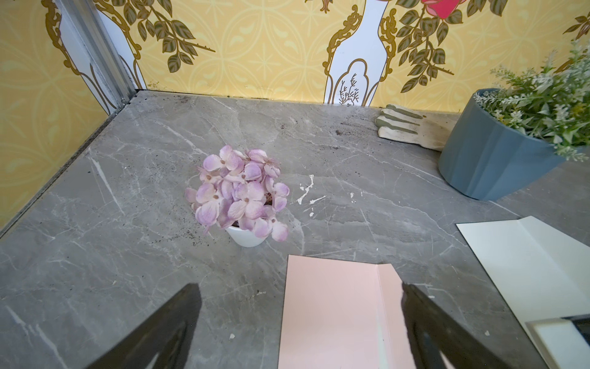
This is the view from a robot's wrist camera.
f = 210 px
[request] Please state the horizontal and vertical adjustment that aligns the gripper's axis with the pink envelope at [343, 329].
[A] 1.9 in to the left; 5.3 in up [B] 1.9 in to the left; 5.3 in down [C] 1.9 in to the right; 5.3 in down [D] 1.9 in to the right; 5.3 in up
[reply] [C]
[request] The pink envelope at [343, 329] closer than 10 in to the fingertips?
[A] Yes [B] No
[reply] [A]
